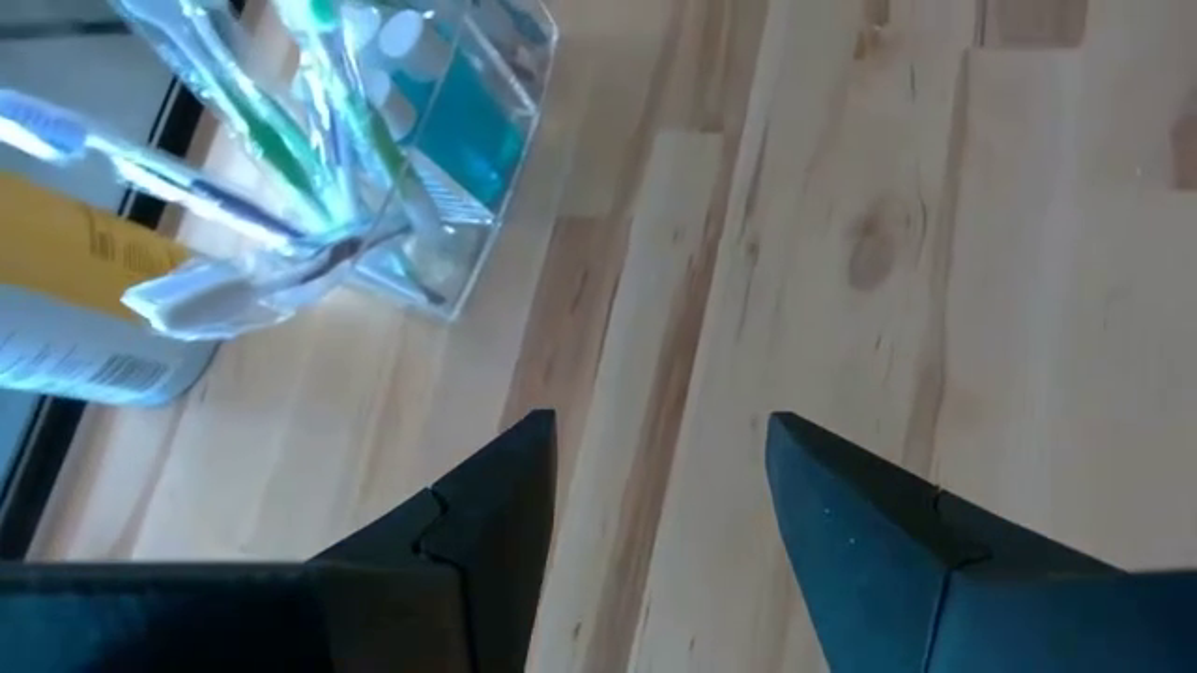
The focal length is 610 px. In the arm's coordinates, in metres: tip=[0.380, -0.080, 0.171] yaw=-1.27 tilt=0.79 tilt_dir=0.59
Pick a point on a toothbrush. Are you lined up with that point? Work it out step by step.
Toothbrush: at (47, 131)
Where the gripper would land if it went straight down: (733, 532)
Offset right in the image: about -0.212 m
Offset up in the image: about 0.124 m
Image right, in the arm's axes = (cos(yaw), sin(yaw)) = (cos(-1.27), sin(-1.27)) = (0.296, -0.955)
Image up, in the arm's axes = (-sin(yaw), cos(yaw)) = (0.955, 0.296)
Move = offset right * image right + offset up * image up = -0.212 * (0.296, -0.955) + 0.124 * (0.955, 0.296) = (0.056, 0.239) m
Target = tip + move = (0.380, -0.080) + (0.056, 0.239) = (0.436, 0.159) m
Distance to move = sqrt(0.056^2 + 0.239^2) = 0.245 m
Lined up (within 0.02 m)? 0.245 >= 0.02, so no
